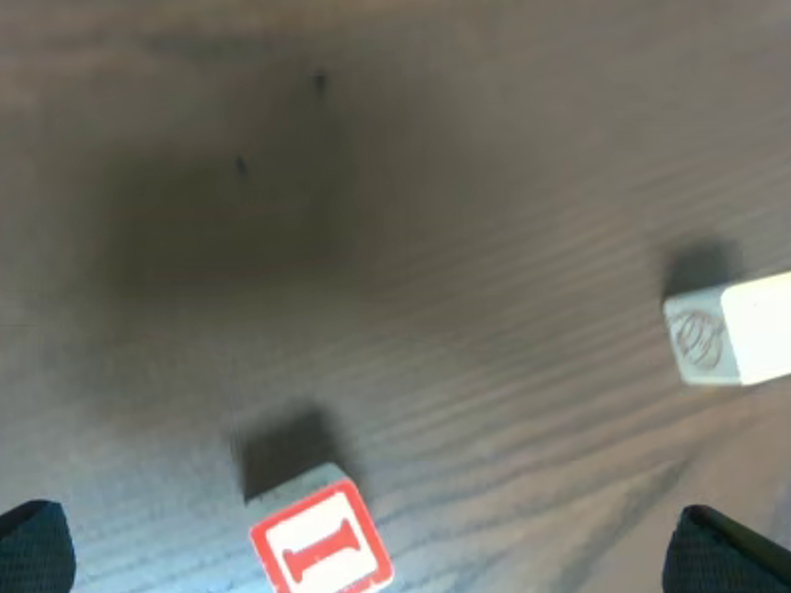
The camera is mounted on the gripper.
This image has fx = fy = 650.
Distance of the block at (743, 325) from the gripper fingertips? Use inches. Return JSON.

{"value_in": 6.1}

